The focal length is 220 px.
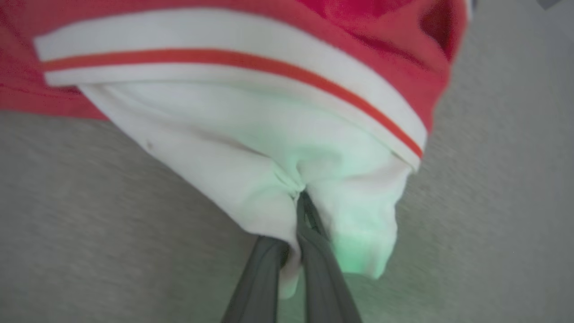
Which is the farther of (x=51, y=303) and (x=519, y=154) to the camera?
(x=519, y=154)

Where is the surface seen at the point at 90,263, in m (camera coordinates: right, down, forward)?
(-0.075, 0.039, 0.082)

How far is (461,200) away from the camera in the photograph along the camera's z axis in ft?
0.406

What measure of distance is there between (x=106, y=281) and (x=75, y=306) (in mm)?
15

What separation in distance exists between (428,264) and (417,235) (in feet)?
0.055

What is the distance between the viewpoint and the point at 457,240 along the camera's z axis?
0.396 ft

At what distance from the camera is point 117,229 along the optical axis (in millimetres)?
84

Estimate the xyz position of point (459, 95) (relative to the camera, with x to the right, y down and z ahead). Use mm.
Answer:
(106, -40, 132)

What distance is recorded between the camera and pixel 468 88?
0.135 m

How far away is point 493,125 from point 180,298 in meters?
0.200

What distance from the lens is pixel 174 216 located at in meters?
0.088

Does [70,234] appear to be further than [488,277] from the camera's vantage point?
No

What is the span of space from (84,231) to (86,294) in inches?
0.97

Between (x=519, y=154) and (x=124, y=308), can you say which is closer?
(x=124, y=308)

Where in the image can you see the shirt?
(251,134)

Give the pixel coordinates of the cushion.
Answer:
(203, 152)

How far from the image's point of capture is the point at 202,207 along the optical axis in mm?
90

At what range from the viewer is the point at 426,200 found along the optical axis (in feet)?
0.383

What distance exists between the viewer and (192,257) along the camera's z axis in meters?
0.090
